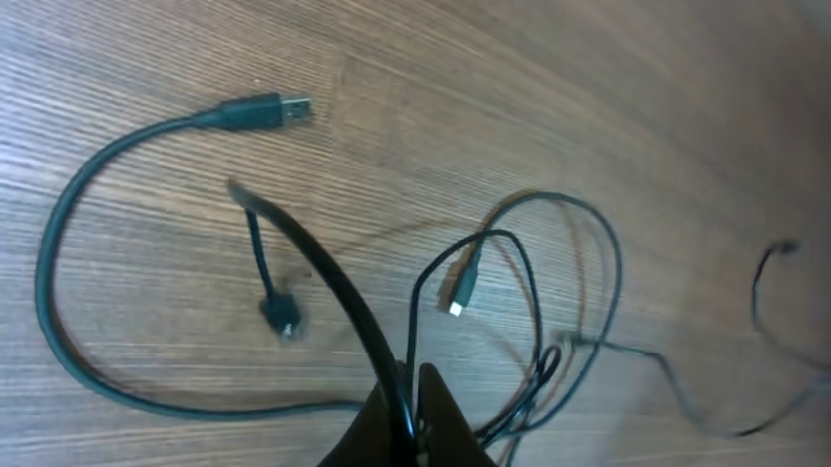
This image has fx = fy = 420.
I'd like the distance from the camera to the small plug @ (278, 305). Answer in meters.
Looks like 0.198 m.
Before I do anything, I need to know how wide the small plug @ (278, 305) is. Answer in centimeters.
I'd say 1.5 cm.
